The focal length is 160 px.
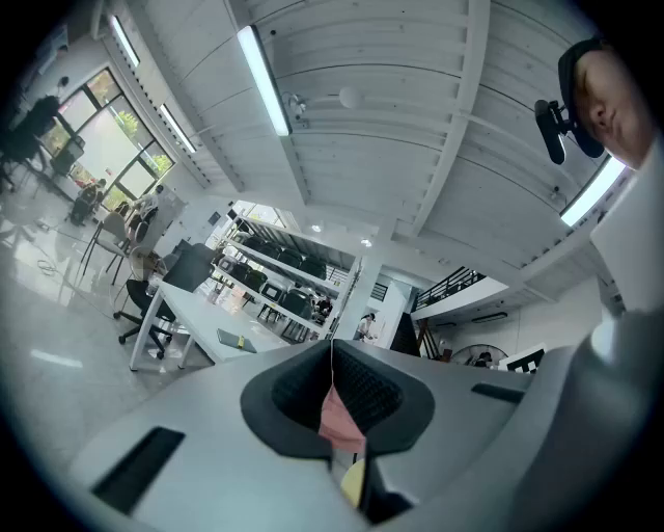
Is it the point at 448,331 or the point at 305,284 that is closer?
the point at 305,284

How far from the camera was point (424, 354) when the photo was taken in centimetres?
485.9

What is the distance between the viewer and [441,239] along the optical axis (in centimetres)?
234.7

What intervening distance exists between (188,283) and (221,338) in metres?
1.297

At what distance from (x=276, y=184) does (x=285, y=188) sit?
25.0 cm

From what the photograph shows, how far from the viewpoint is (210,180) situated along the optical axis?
4204mm

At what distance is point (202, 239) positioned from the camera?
501.0 cm

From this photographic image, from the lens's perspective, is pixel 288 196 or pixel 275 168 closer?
pixel 275 168

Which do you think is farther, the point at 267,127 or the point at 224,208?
the point at 224,208

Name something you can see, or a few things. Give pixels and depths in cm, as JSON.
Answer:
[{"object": "knife", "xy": [242, 340], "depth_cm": 83.1}]

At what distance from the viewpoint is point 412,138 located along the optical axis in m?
1.361

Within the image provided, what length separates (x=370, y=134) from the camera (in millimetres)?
1531

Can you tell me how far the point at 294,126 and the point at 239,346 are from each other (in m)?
2.621

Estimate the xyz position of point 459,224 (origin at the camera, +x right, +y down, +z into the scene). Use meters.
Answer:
(1.961, -0.621, 2.014)

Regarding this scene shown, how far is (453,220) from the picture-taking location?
2.007m

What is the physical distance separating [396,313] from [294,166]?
422.7cm

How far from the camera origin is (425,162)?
1.532 m

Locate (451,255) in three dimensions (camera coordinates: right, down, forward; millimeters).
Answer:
(2020, -168, 2290)
